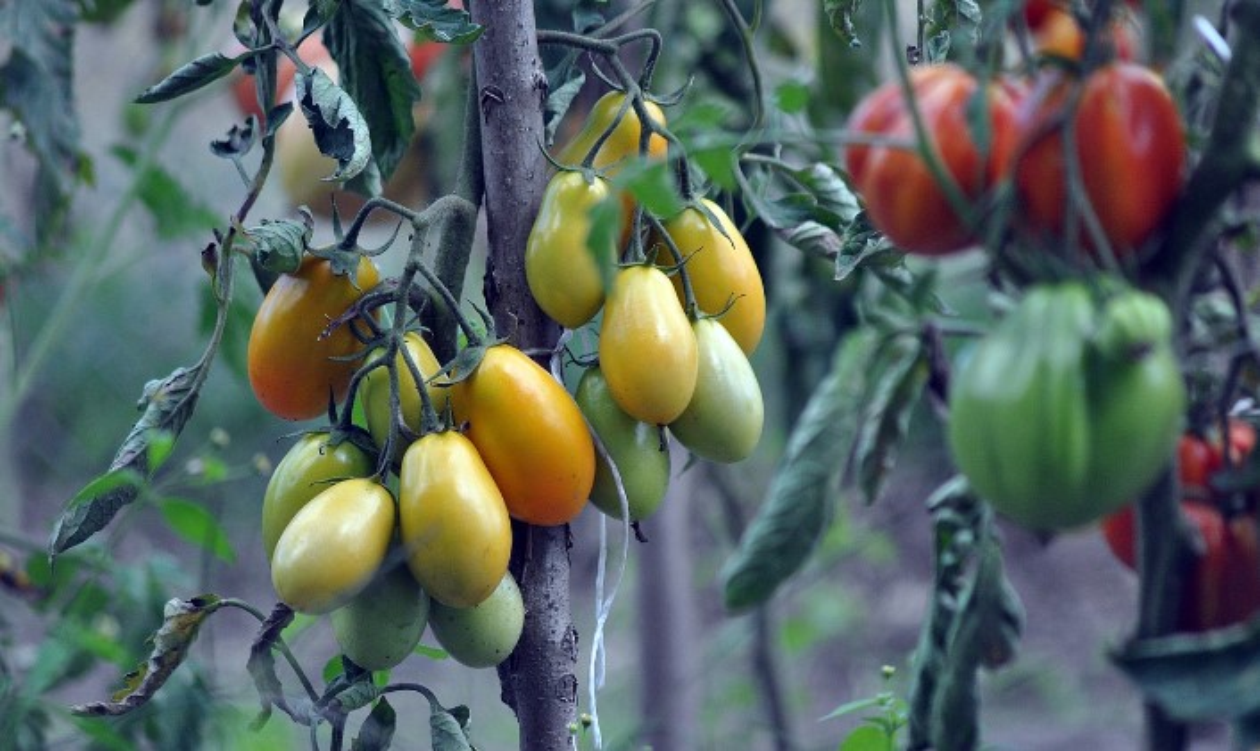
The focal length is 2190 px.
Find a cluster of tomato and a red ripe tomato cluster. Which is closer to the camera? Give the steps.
Cluster of tomato: pixel (650, 316), depth ≈ 90.6 cm
Red ripe tomato cluster: pixel (1021, 152), depth ≈ 68.6 cm
Depths: 68.6 < 90.6
Answer: red ripe tomato cluster
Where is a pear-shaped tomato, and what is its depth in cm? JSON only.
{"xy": [452, 519], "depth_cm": 86.5}
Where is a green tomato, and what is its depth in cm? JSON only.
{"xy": [1068, 405], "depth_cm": 67.6}
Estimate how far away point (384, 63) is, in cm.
103.8
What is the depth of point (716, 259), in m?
0.955
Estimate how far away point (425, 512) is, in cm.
86.9
